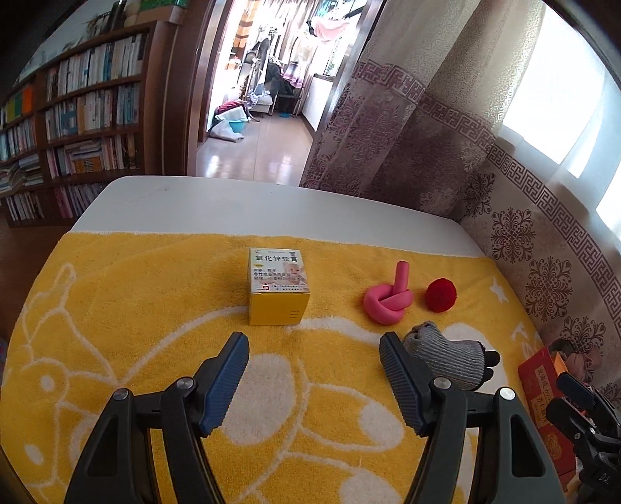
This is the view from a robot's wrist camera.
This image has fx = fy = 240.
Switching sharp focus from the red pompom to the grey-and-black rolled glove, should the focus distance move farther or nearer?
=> nearer
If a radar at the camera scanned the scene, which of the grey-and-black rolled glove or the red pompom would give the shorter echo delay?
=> the grey-and-black rolled glove
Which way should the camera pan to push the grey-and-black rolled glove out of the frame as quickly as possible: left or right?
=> left
